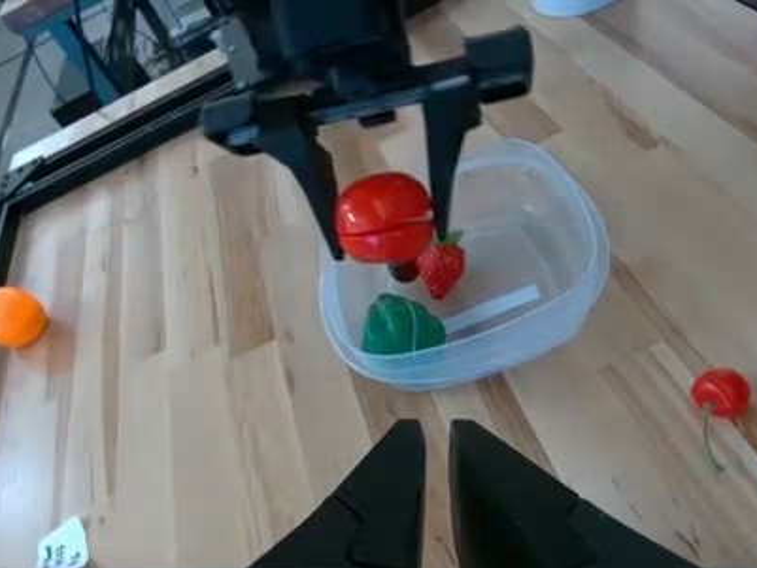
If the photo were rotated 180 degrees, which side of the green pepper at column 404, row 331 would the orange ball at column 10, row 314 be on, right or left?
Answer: right
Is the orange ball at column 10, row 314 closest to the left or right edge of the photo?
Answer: left
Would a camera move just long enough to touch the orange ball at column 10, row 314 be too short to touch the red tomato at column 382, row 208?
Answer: no
